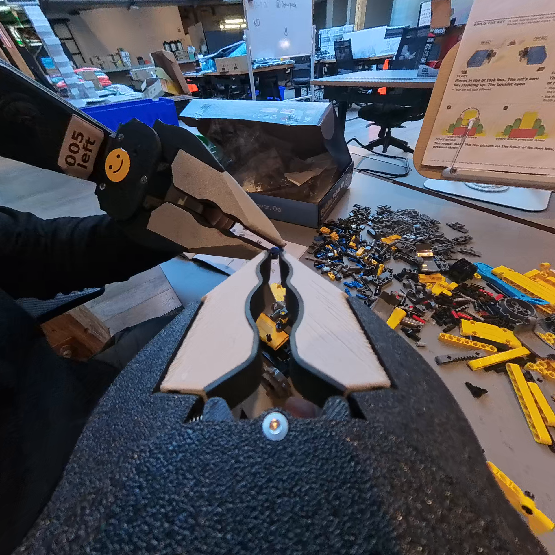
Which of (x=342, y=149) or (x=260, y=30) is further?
(x=260, y=30)

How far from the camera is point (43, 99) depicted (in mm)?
130

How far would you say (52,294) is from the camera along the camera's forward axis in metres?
0.352

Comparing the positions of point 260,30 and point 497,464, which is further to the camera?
point 260,30

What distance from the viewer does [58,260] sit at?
318 millimetres

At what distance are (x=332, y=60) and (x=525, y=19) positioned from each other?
5.193 metres

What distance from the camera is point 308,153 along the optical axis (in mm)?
539

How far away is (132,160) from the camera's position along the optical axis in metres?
0.174

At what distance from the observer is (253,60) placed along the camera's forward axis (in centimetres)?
258.8

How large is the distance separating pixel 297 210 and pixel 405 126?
3.504 meters

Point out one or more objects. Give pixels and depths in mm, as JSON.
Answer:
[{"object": "loose bricks", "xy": [420, 285], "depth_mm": 340}]

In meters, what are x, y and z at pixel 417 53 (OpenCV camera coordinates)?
(1.277, -2.043, 2.128)

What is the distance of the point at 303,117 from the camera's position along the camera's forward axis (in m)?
0.370

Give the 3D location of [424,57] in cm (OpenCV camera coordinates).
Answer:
(100.5, -150.5, 159.6)

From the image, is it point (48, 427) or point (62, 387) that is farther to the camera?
point (62, 387)

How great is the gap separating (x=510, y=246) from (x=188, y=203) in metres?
0.512

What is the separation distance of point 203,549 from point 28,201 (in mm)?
3867

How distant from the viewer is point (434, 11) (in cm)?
150.1
